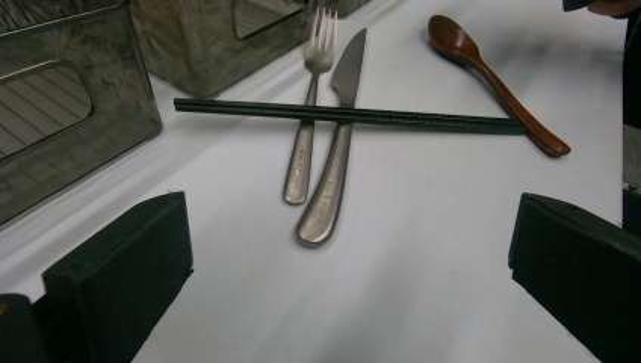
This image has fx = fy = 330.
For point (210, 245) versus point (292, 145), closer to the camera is point (210, 245).
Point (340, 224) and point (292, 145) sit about 6.4 centimetres from each other.
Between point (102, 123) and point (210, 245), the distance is 8.6 centimetres.
